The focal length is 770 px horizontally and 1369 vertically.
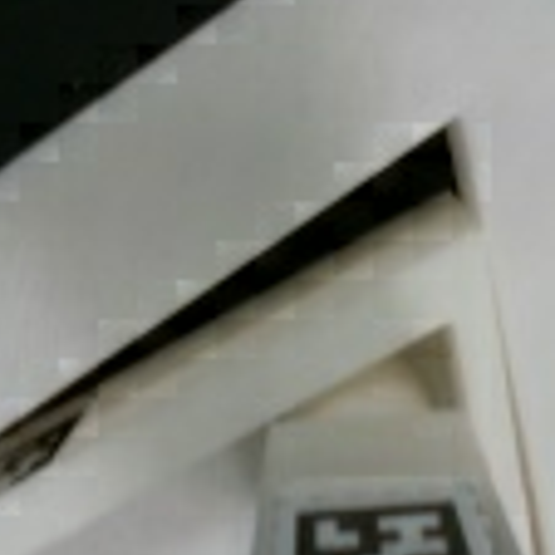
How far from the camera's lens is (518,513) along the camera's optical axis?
11.6cm

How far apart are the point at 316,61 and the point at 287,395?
0.090ft

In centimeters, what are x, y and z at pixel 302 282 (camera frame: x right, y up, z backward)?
(0.4, 0.0, -12.8)

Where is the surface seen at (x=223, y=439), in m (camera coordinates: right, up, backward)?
(-0.008, -0.014, -0.116)

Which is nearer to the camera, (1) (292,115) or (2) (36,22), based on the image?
(1) (292,115)

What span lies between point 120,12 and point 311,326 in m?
0.05

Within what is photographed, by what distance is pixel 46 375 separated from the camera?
4.69 inches

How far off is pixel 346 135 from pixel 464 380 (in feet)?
0.09

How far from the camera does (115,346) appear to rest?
11.8cm

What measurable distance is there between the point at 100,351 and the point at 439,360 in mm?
54

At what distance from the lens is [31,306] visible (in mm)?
118

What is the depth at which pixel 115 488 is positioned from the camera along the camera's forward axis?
118 mm

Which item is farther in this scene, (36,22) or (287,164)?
(36,22)

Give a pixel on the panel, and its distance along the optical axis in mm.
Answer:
[282,346], 113 mm

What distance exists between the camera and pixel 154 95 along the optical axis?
0.11 meters

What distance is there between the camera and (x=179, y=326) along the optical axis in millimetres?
135

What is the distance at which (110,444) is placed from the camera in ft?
0.38
